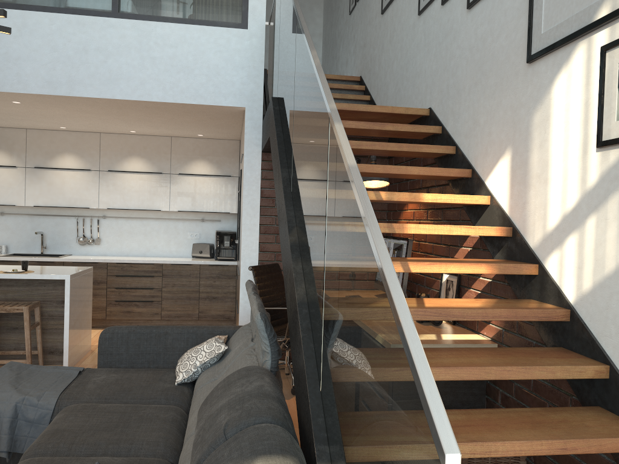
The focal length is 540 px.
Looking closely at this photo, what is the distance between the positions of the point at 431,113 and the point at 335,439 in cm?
298

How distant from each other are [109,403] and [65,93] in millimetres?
2936

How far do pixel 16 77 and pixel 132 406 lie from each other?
327cm

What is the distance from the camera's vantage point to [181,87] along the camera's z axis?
477 centimetres

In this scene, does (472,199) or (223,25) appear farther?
(223,25)

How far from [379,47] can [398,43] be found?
24.8 inches

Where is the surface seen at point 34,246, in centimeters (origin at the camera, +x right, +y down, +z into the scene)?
(-352, 18, 687)

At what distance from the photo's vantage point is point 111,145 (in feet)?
21.9

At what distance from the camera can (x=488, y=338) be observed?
307cm

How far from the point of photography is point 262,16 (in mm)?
4859

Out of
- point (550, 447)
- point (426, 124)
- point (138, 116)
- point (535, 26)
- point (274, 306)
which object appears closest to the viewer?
point (550, 447)

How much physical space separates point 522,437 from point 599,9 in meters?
1.70

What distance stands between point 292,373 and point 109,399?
5.75 feet

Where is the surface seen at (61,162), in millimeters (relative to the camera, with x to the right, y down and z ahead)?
(-3046, -859, 6596)

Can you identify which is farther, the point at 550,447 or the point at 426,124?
the point at 426,124

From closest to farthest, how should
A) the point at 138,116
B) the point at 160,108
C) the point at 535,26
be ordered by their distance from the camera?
the point at 535,26
the point at 160,108
the point at 138,116

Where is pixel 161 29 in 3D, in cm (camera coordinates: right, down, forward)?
(-130, -179, 473)

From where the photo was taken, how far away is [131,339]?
11.5 feet

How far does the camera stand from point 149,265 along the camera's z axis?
21.4ft

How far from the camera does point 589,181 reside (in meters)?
2.23

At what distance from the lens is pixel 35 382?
118 inches

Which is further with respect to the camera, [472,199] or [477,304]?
[472,199]

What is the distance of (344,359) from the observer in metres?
1.46
